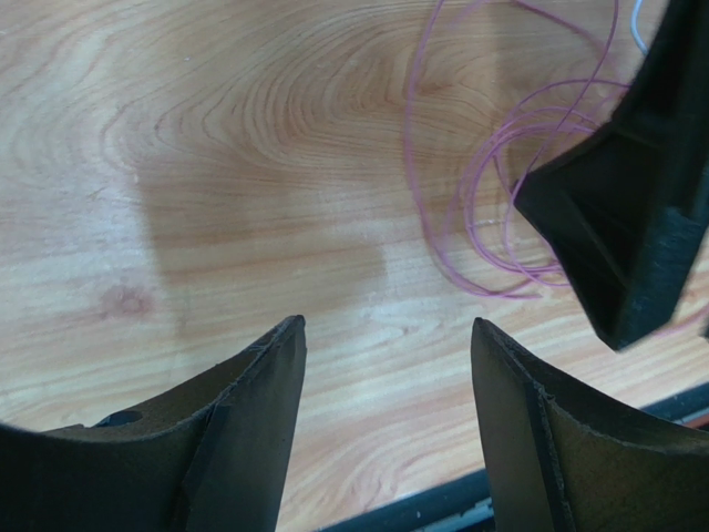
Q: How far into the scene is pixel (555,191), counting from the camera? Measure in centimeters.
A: 15.8 centimeters.
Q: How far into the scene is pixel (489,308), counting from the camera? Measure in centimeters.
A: 20.2 centimeters.
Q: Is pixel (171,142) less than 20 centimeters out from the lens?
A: Yes.
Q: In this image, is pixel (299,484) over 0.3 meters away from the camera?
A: No.
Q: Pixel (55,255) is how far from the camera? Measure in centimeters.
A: 15.2 centimeters.
